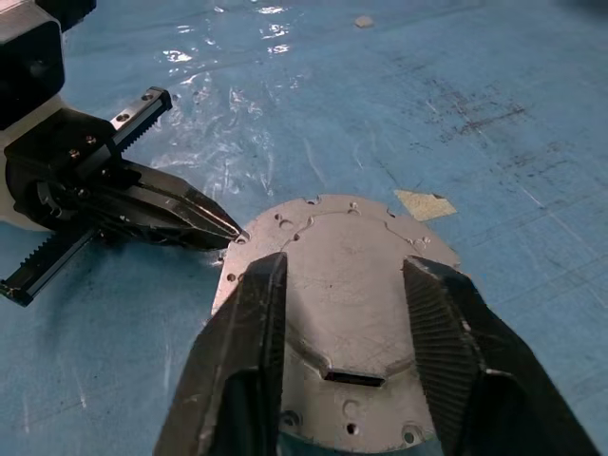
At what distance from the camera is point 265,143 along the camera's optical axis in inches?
10.13

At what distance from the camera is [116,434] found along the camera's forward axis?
145mm

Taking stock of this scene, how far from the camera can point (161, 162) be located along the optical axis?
25.1cm

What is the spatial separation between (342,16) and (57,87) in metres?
0.305

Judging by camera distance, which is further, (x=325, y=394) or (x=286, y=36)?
(x=286, y=36)

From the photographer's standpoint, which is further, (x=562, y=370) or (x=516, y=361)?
(x=562, y=370)

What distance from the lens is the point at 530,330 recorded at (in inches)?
6.49

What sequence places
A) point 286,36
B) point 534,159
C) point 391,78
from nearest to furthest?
point 534,159 → point 391,78 → point 286,36

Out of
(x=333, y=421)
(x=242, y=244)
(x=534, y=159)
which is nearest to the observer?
(x=333, y=421)

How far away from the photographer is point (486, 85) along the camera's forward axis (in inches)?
11.21

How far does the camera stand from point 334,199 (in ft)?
0.440

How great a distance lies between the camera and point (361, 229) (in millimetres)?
124

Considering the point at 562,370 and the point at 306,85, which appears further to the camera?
the point at 306,85

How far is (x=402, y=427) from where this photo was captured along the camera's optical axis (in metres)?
0.091

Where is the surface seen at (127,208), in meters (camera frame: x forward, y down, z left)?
(0.168, -0.010, 0.078)

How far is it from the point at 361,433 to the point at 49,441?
129mm

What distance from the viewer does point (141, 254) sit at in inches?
7.86

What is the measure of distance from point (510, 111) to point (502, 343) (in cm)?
25.2

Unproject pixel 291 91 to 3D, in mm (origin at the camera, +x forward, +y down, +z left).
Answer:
(296, -110, 8)

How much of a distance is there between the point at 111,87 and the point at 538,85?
1.134ft

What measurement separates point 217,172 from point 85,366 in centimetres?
13.2

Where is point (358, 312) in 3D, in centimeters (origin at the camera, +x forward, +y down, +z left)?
(10.3, 2.3, -1.6)

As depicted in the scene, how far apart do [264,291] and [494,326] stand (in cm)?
4.3
